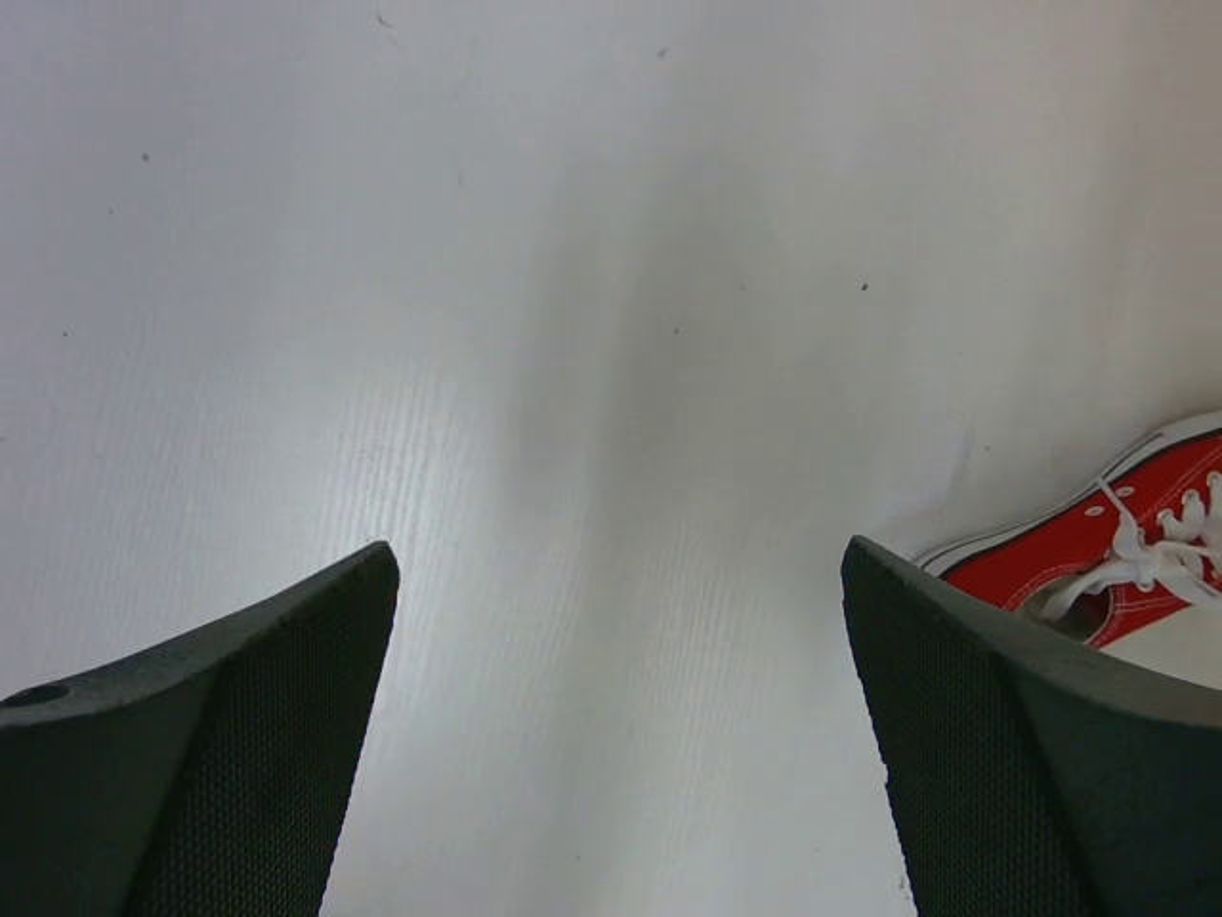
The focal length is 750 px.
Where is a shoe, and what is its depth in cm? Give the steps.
Location: (1121, 554)
Endpoints: (1074, 498), (1142, 626)
Apparent size = √((1142 - 1074)² + (626 - 498)²) = 145 px
Physical size ≈ 6.7 cm
Depth = focal length · physical size / apparent size = 750 · 6.7 / 145 = 34.7 cm
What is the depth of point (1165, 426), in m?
0.405
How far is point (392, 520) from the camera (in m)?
0.357
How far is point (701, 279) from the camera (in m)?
0.368
